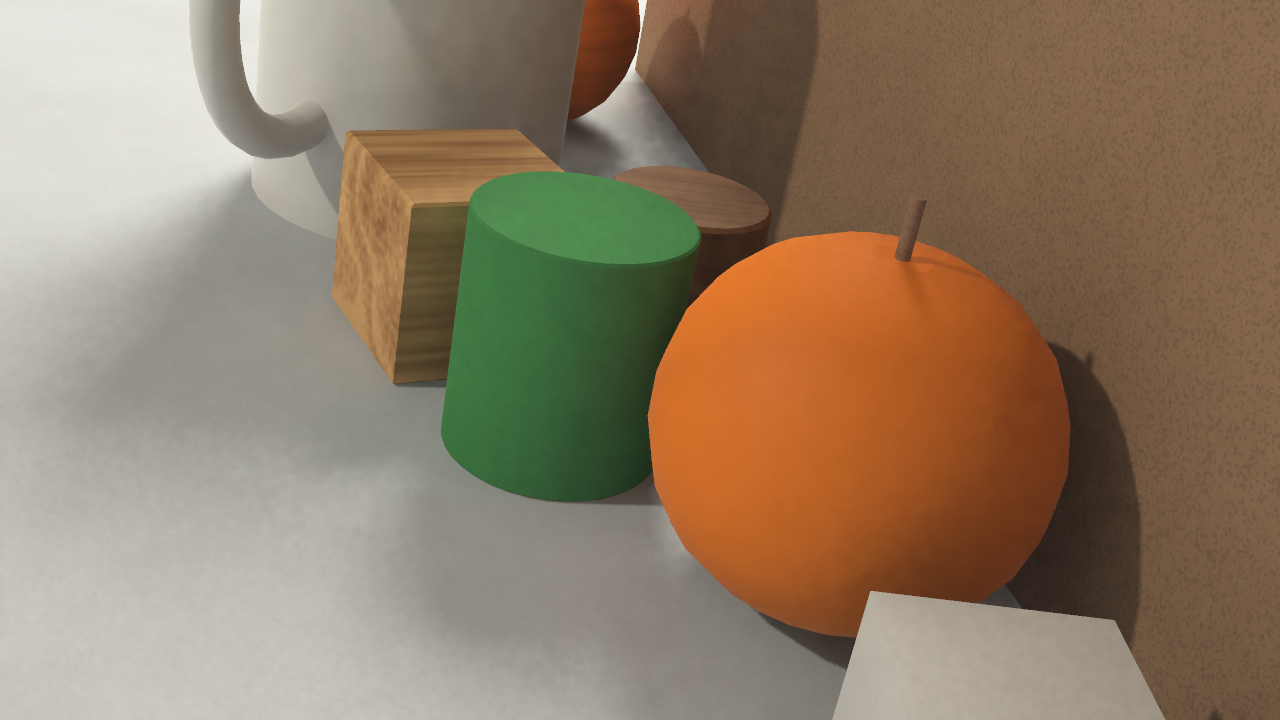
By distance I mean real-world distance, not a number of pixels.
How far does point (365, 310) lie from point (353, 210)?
0.02 m

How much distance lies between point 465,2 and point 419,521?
0.415 ft

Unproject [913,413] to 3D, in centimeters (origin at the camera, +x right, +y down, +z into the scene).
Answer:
(3.9, 0.8, 21.0)

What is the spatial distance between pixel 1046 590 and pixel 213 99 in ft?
0.63

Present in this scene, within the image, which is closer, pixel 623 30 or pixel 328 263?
pixel 328 263

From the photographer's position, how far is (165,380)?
281 mm

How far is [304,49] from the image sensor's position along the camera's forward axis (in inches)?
13.16

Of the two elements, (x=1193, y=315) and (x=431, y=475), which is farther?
(x=431, y=475)

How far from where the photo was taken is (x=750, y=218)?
1.028 feet

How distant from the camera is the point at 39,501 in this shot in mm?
241

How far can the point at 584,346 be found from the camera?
0.827ft

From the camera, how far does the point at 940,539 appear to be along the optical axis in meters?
0.21

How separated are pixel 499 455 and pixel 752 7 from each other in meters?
0.19

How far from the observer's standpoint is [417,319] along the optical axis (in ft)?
0.95

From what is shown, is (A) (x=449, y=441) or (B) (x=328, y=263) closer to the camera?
(A) (x=449, y=441)

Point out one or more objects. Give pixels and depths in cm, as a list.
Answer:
- cylinder [563, 332]: 25.1 cm

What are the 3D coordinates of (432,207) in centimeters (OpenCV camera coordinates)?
(-3.9, -2.9, 27.8)

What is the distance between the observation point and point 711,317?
8.99 inches
